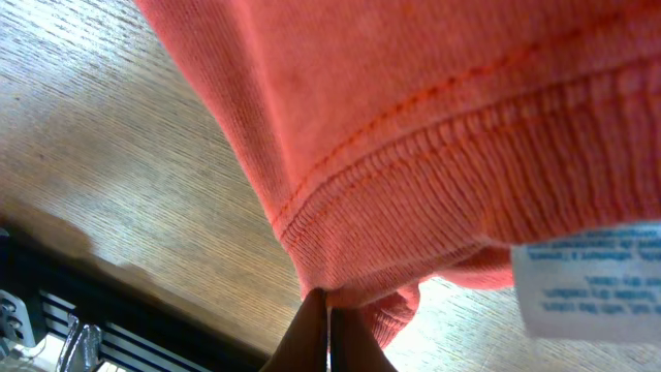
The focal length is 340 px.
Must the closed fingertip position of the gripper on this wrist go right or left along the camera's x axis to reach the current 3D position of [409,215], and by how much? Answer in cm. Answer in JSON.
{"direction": "right", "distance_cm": 2.1}

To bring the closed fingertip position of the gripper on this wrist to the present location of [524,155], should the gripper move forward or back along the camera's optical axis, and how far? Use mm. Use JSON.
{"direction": "back", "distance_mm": 22}

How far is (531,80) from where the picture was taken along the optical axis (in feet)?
0.227

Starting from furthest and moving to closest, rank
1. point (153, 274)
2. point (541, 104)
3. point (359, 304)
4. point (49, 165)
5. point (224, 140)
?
point (153, 274) → point (49, 165) → point (224, 140) → point (359, 304) → point (541, 104)

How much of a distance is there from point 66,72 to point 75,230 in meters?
0.099

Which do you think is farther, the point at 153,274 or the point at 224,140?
the point at 153,274

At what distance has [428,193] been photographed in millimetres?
82

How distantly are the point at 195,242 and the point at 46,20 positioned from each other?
10.7 centimetres

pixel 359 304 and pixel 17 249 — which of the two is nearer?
pixel 359 304

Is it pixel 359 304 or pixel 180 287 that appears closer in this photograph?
pixel 359 304

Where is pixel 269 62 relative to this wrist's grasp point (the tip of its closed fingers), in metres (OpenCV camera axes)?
(-0.017, -0.071, 0.004)

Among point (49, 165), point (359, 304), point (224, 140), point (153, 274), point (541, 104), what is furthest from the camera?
point (153, 274)

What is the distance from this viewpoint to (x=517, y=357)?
0.514ft

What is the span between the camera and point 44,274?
202 mm

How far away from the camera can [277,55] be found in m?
0.097

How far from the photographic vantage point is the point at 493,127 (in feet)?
0.238

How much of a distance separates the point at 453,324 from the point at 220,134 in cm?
13.4

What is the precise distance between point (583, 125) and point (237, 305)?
0.179m

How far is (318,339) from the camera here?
65 millimetres

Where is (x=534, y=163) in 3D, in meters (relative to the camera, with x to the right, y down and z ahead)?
(0.045, -0.005, 0.072)

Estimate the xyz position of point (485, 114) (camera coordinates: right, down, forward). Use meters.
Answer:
(0.034, -0.015, 0.073)

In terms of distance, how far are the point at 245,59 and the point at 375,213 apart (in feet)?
0.204

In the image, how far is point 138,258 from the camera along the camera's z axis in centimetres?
18.8

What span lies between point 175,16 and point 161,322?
0.183 metres

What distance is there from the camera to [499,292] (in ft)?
0.454

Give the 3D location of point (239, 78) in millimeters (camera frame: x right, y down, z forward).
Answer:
(-28, -34, 107)

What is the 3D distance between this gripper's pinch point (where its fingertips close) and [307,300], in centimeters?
1.3
